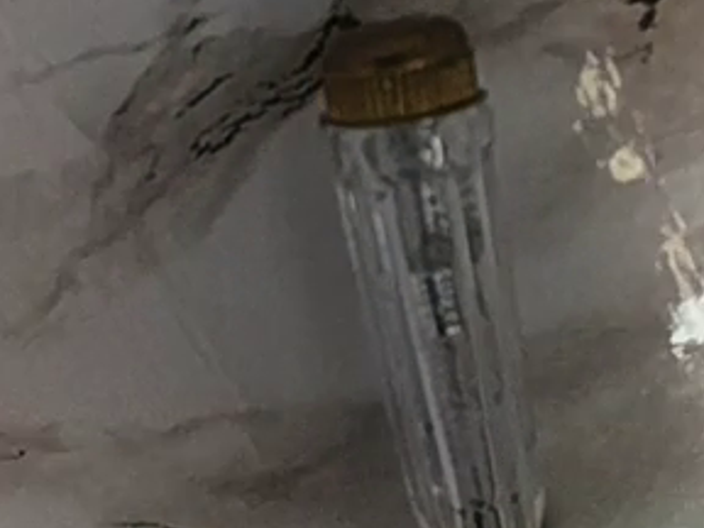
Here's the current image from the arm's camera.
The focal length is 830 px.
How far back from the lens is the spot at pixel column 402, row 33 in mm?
71
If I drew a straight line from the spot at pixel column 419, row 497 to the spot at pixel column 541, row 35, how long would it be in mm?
54
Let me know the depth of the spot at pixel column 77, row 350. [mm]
95
